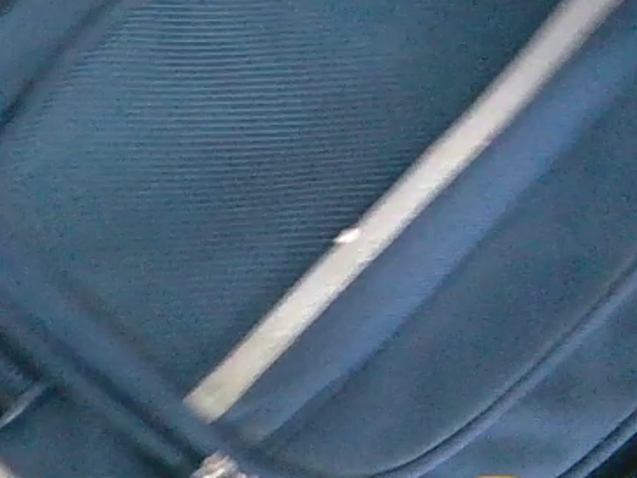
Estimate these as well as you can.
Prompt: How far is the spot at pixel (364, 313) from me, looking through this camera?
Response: 18.1 cm

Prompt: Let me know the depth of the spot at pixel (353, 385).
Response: 18.3 cm

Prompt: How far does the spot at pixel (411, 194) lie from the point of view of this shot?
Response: 18.5 cm

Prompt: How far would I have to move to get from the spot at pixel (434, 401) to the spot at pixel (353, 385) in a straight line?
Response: 2.2 cm

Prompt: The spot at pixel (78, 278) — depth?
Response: 18.4 cm

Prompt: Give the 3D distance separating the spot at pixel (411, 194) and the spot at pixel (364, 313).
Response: 3.4 cm

